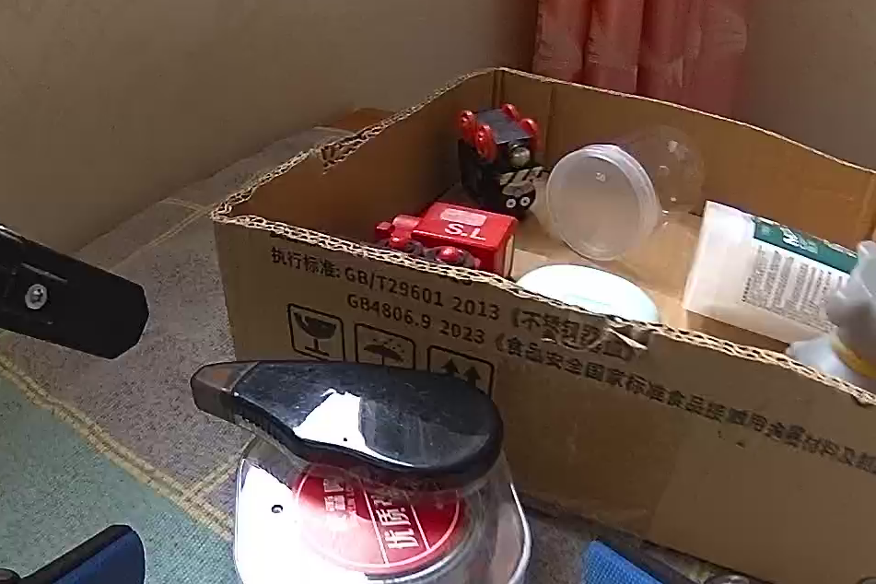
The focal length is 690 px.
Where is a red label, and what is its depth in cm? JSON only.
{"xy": [371, 529], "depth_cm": 16.5}
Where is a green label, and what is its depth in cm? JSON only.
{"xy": [765, 229], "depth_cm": 23.1}
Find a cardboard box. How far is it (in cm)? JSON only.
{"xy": [678, 434], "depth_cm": 17.1}
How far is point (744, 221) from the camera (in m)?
0.235
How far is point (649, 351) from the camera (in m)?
0.162
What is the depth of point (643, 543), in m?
0.202
